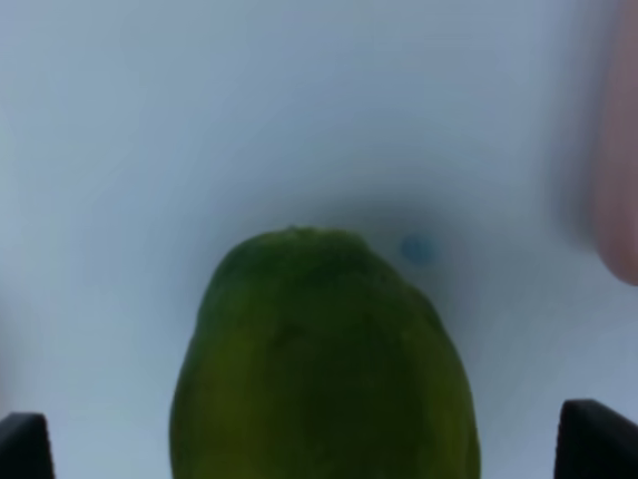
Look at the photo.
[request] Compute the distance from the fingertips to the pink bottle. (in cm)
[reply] 9.4 cm
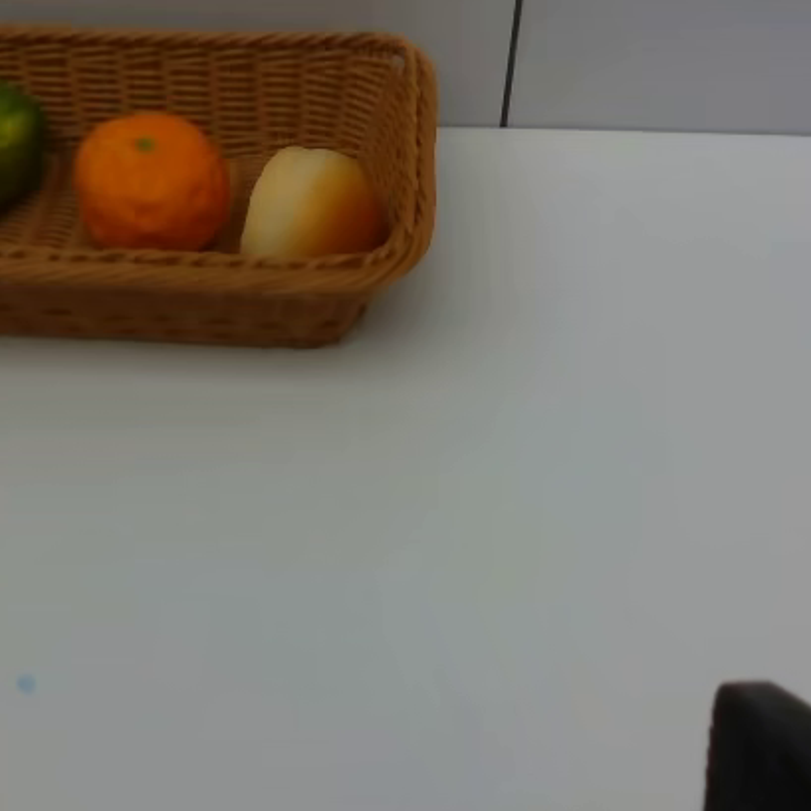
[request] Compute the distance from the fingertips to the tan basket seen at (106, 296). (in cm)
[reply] 41.5 cm
